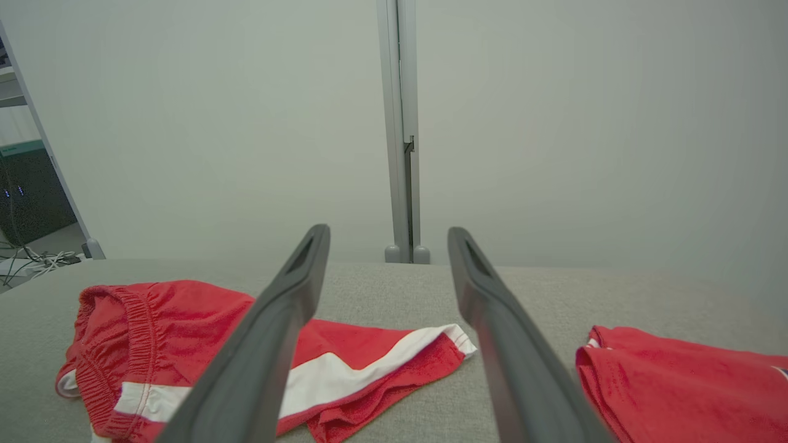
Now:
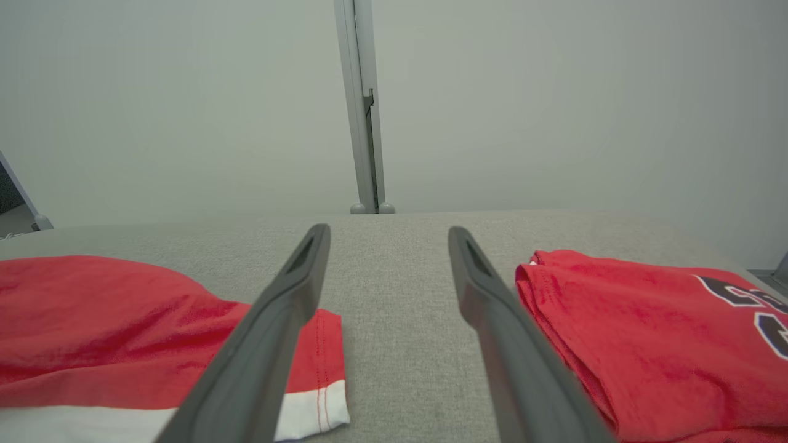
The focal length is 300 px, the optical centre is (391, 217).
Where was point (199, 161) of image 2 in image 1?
[243, 196]
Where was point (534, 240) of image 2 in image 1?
[590, 309]
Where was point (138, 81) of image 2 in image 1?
[195, 122]
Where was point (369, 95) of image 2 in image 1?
[410, 141]
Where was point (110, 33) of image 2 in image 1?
[174, 78]
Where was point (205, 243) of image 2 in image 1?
[249, 289]
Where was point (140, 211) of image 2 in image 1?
[184, 239]
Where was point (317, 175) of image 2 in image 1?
[354, 214]
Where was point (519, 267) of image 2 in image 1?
[581, 349]
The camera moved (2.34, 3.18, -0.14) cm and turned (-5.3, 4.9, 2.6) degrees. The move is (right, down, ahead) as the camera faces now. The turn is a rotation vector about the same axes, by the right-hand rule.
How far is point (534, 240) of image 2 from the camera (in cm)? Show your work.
Same point in image 1: (590, 309)
Lens distortion: small
With the camera's turn undone = (590, 309) rotated by (5.3, -4.9, -2.6) degrees = (554, 268)
Parallax in y = 268 - 240 = 28 px
Pixels from centre = 268 - 217 = 51 px
Depth = (focal length · move down - pixels from centre · move ahead) / parallax = (300 · 3.18 - 51 · (-0.14)) / 28 = (954 - (-7.14)) / 28 = 961.14 / 28 = 34.3 cm
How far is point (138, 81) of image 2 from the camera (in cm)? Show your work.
Same point in image 1: (195, 122)
Lens distortion: too large to triangulate
Depth by eye ≈ 63.2 cm
